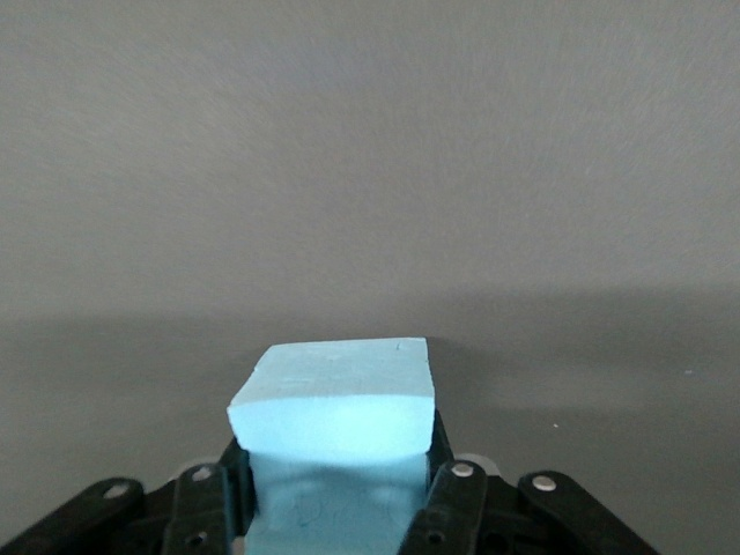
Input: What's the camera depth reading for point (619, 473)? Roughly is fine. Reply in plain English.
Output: About 19 centimetres.
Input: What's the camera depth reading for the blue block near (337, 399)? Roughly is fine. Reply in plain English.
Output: About 13 centimetres.
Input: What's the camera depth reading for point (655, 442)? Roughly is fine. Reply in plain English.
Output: About 19 centimetres.
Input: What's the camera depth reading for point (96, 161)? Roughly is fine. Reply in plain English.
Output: About 18 centimetres.
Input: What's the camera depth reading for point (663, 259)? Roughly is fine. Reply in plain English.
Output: About 18 centimetres.
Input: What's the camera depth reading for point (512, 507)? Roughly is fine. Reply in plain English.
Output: About 11 centimetres.
